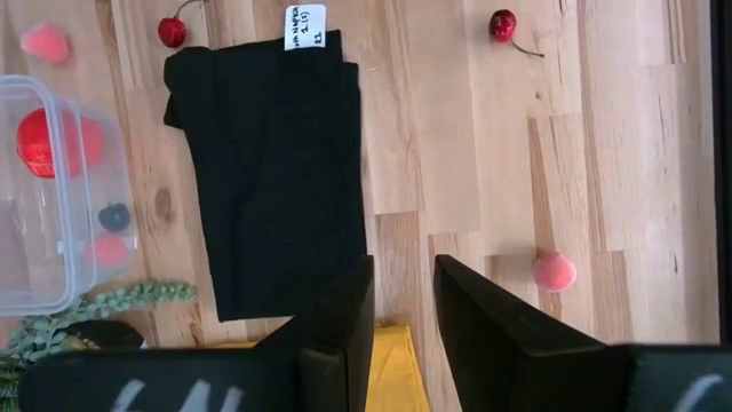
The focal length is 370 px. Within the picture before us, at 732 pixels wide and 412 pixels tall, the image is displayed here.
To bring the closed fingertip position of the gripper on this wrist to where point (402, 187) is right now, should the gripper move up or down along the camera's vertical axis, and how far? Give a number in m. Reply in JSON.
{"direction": "up", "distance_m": 0.036}

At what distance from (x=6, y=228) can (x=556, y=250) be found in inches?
20.31

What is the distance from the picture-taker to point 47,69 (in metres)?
0.344

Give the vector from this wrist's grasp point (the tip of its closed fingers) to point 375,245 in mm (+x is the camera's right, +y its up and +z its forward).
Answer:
(-8, -15, 218)

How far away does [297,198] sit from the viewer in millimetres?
319

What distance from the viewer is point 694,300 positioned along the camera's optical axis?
303 mm

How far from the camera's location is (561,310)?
31.6cm

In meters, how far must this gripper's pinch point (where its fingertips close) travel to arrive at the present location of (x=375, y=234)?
0.218

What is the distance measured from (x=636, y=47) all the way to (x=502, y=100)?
10.9cm

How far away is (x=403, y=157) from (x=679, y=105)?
0.221 meters

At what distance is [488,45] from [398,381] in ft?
0.975

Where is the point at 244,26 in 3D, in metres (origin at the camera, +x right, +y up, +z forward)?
(-0.112, 0.157, 0.322)

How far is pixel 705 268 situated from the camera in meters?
0.300

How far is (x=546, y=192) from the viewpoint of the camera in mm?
308

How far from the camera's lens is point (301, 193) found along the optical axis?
0.319 meters

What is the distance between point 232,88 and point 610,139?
31.2 centimetres

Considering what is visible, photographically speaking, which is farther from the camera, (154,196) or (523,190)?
(154,196)

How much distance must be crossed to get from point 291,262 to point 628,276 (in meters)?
0.284

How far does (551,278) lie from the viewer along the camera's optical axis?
0.291 metres

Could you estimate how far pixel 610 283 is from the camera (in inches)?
12.18

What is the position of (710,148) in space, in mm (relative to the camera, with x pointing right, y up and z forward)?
(267, 47, 291)

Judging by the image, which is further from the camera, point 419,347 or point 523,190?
point 419,347

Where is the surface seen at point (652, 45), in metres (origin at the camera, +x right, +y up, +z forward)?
(0.219, 0.127, 0.288)

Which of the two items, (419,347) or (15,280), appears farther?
(15,280)

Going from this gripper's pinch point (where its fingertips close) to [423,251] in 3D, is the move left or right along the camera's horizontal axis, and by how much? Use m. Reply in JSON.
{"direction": "right", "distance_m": 0.034}
